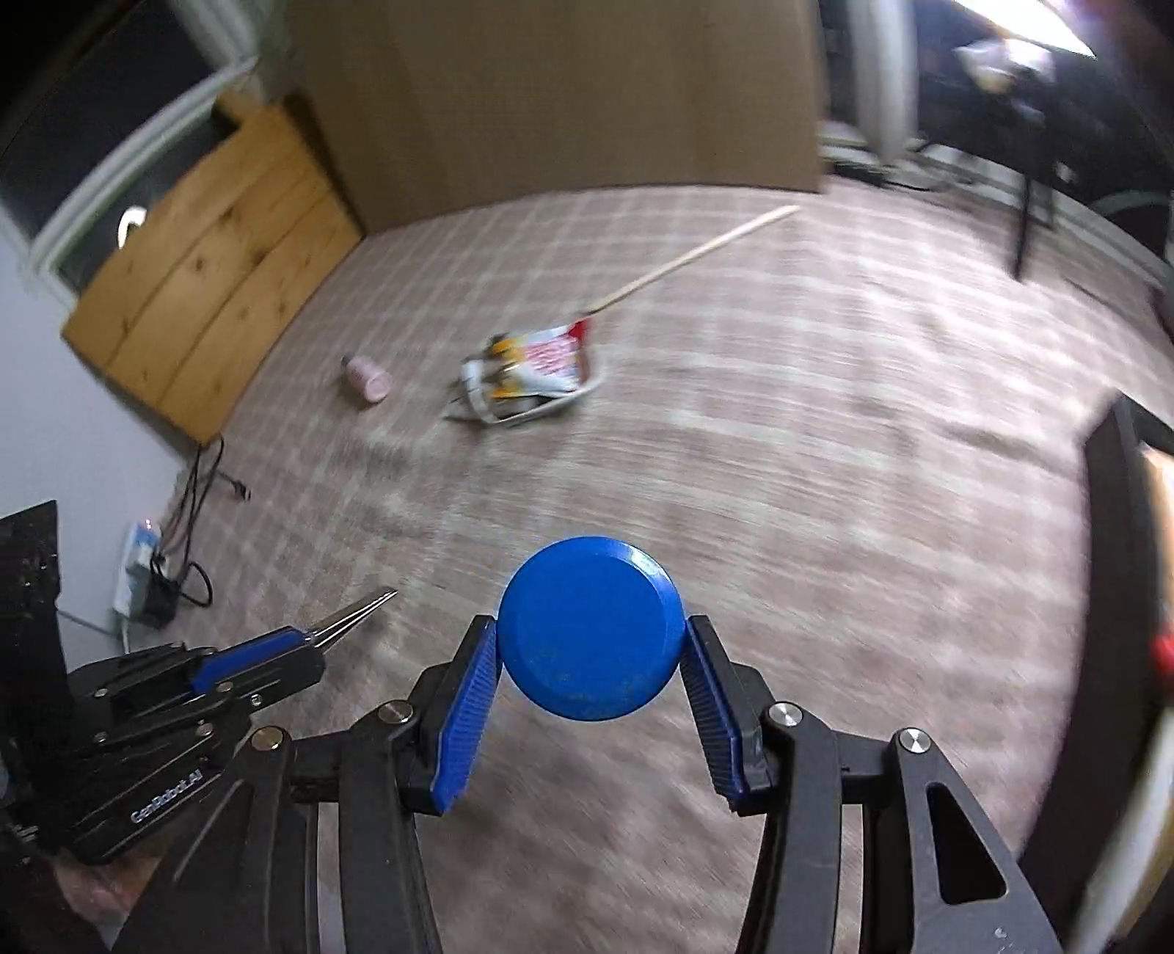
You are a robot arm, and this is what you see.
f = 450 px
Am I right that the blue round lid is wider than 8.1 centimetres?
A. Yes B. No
B
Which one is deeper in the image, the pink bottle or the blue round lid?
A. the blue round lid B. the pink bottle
B
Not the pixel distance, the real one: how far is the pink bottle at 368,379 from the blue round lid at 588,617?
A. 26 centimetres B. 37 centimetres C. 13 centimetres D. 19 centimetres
A
